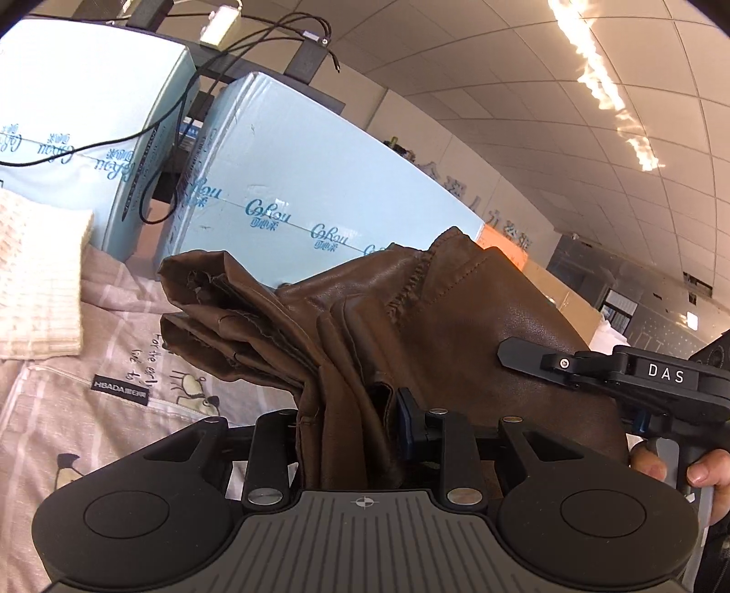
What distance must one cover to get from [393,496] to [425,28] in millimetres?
3153

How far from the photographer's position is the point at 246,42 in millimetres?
310

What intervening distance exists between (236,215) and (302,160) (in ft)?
0.309

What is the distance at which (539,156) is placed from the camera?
11.354ft

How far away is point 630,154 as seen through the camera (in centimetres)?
211.5

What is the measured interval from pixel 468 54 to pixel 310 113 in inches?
113.40

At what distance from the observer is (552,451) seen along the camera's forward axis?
7.7 centimetres

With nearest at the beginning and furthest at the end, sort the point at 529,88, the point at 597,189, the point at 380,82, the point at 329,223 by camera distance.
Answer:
1. the point at 329,223
2. the point at 529,88
3. the point at 597,189
4. the point at 380,82

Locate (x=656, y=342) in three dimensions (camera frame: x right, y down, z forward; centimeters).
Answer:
(508.7, 48.6, 432.9)

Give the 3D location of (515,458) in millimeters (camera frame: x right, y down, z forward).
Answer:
(37, 36, 74)

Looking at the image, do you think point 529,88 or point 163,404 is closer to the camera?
point 163,404

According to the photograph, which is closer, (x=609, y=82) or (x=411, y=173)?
(x=411, y=173)

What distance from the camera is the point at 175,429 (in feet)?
0.629

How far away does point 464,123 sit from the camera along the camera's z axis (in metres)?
3.745

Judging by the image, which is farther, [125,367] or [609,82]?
[609,82]

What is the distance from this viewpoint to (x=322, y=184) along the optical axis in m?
0.372

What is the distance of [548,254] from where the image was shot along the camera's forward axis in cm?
592.9

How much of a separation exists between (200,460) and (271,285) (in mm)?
342

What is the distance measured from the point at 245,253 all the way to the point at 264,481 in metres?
0.331

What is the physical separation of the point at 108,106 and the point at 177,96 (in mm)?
79

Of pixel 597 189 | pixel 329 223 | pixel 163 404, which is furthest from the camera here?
pixel 597 189

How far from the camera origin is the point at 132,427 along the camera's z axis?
171 mm

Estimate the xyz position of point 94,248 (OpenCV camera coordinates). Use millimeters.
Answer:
(-280, -68, 263)
